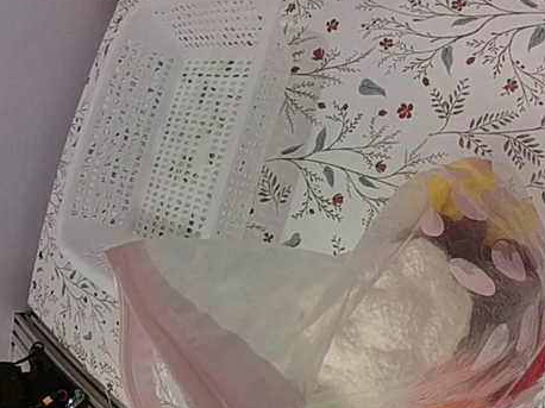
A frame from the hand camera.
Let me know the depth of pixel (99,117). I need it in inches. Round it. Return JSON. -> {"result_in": 19}
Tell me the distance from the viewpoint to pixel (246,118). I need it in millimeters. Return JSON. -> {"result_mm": 345}
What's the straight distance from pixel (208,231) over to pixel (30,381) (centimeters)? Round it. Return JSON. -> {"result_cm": 49}
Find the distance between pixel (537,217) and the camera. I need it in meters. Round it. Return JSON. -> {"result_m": 0.28}
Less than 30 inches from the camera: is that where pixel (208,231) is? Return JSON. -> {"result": true}
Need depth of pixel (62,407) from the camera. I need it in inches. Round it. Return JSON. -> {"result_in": 22}
